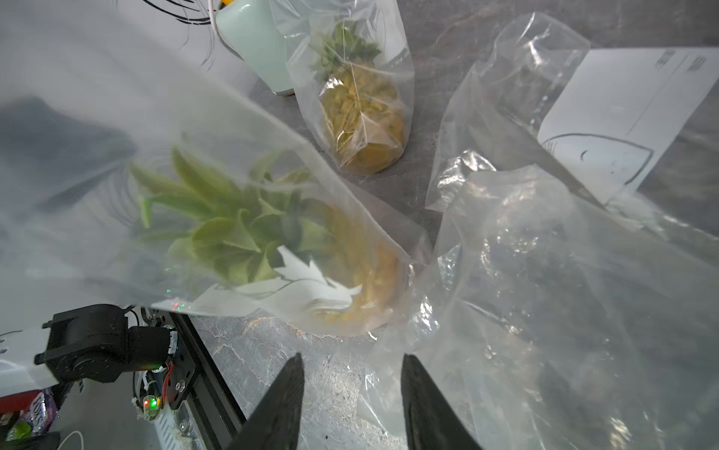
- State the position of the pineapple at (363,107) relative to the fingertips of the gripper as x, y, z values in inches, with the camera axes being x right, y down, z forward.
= [0.4, -6.4, 6.4]
